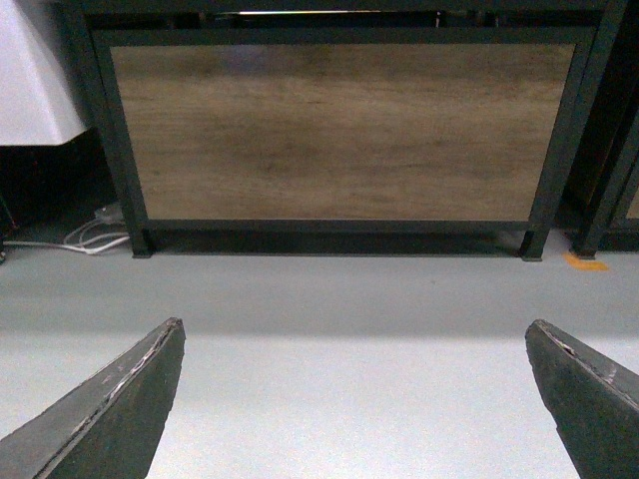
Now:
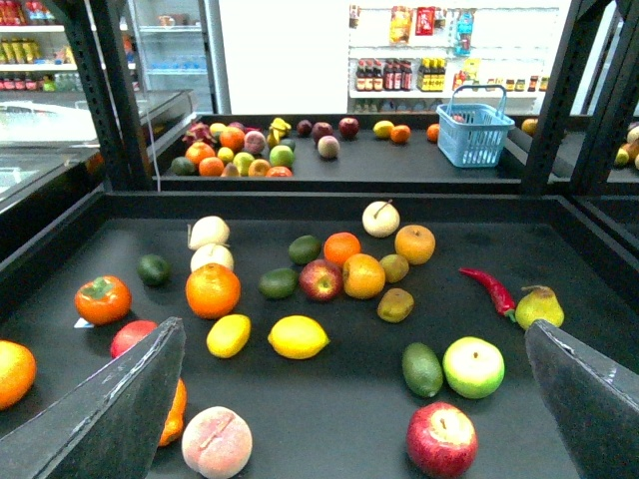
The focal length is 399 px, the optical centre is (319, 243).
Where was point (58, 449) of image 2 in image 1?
on the gripper
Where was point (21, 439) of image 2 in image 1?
on the gripper
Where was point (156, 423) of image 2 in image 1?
on the gripper
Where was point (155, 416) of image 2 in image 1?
on the gripper
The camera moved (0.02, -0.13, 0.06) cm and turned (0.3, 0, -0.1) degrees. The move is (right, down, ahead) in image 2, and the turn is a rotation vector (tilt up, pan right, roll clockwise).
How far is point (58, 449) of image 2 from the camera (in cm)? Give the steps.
Same point in image 1: it moves with the camera, so can't triangulate
Depth by eye ≈ 6.0 cm
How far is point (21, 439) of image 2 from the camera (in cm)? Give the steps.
Same point in image 1: it moves with the camera, so can't triangulate
Depth by eye ≈ 6.2 cm
